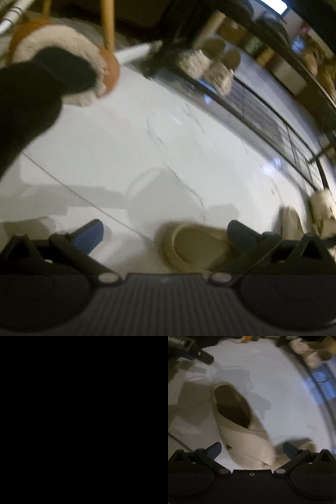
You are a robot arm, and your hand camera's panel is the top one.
**Question:** Compute the depth of the fluffy white slipper at pixel (x=325, y=214) in camera coordinates.
[A] 42.6 centimetres
[B] 138.2 centimetres
[C] 248.9 centimetres
[D] 76.7 centimetres
**Answer:** [A] 42.6 centimetres

**Question:** Say the depth of the beige slipper at pixel (x=194, y=245).
[A] 36.2 centimetres
[B] 24.3 centimetres
[C] 53.8 centimetres
**Answer:** [B] 24.3 centimetres

**Question:** The wooden chair leg at pixel (x=107, y=23) or pixel (x=287, y=101): which one is farther away from the camera?
[A] pixel (x=287, y=101)
[B] the wooden chair leg at pixel (x=107, y=23)
**Answer:** [A] pixel (x=287, y=101)

**Question:** need distance the beige slipper at pixel (x=194, y=245) to the white marble floor at pixel (x=137, y=144)
[A] 17.9 centimetres
[B] 26.9 centimetres
**Answer:** [A] 17.9 centimetres

